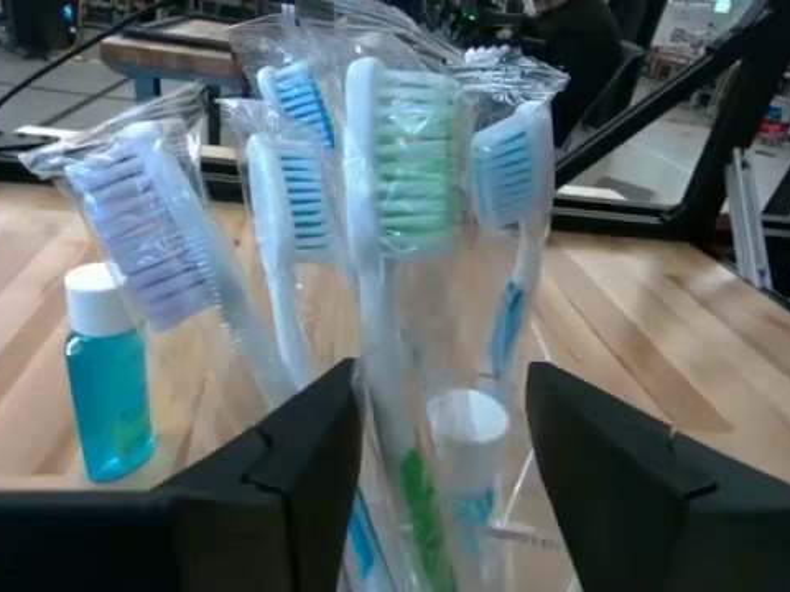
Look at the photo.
approach-axis distance from the gripper tips to the small blue bottle: 8.4 centimetres
the small blue bottle L-R distance from jaws: 12.4 centimetres to the left
